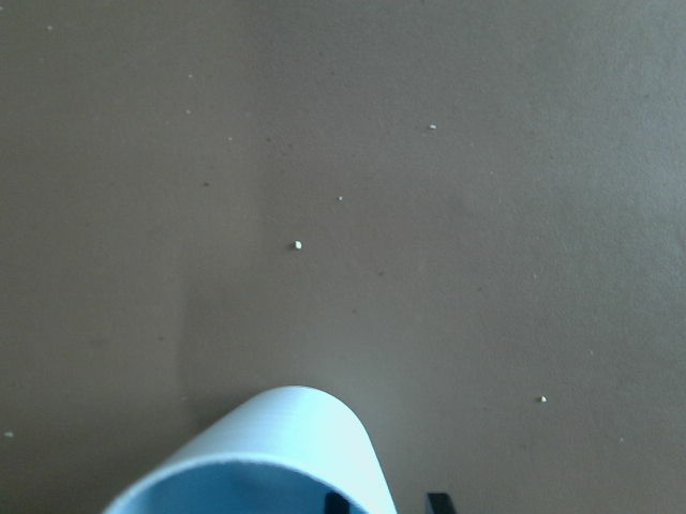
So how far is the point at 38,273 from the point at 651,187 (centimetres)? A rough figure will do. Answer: 23 cm
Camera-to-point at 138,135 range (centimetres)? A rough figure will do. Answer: 19 cm
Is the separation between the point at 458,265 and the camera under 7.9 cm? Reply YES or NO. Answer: NO
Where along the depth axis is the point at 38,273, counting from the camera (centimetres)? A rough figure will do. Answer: 19 cm
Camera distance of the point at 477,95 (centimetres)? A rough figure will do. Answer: 18 cm
